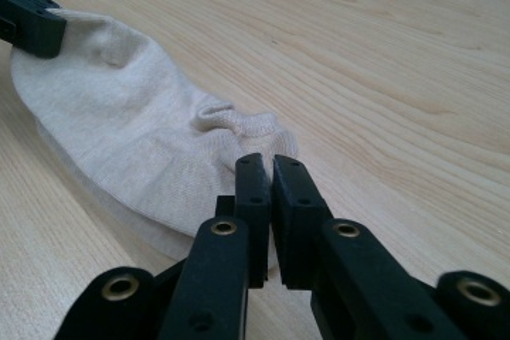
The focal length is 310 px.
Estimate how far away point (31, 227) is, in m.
0.145
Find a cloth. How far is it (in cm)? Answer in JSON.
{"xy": [149, 139], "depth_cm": 13.7}
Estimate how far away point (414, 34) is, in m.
0.259
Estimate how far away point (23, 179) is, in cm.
16.2
